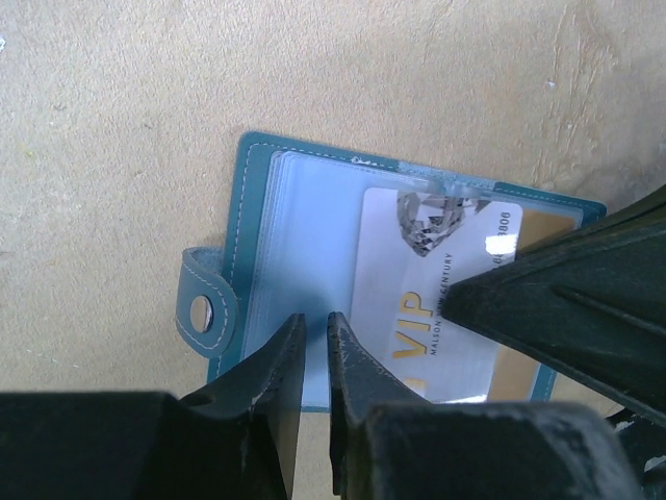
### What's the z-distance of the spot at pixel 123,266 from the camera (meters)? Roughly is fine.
The camera is 0.14 meters from the spot at pixel 123,266.

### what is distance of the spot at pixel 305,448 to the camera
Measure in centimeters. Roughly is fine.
It's about 17 centimeters away.

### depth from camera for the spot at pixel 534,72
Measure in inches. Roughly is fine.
It's about 6 inches away.

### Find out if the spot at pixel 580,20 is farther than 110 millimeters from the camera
Yep

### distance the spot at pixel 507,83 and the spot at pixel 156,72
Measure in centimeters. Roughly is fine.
Close to 13 centimeters.

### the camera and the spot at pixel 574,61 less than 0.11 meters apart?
Nope

